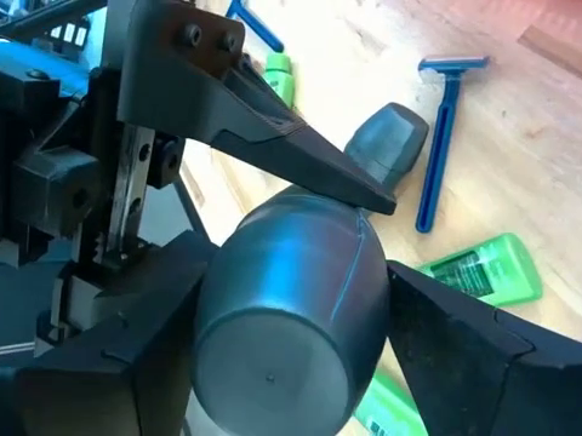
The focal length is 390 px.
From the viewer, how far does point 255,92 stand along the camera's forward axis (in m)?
0.125

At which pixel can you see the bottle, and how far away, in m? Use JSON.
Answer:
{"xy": [290, 327], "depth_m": 0.066}

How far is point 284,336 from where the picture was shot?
2.63 inches

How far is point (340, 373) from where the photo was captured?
0.220 feet

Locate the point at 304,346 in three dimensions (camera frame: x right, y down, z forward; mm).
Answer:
(2, 22, 67)

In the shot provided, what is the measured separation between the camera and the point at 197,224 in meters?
0.486

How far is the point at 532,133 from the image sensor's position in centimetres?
23.4

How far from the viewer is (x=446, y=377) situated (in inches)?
3.14

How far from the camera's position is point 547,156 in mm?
228

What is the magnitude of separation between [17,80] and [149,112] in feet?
0.115

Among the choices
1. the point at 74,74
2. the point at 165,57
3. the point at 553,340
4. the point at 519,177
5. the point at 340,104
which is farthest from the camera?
the point at 340,104

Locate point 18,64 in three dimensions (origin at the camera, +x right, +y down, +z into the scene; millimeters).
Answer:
(-77, -44, 106)

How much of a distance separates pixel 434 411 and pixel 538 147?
0.200 m

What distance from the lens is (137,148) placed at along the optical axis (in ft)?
0.401

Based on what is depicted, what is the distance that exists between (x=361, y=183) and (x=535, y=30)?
0.202 m

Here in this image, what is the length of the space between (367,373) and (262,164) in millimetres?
59

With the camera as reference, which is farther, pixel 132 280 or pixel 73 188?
pixel 132 280

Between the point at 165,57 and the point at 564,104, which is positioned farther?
the point at 564,104
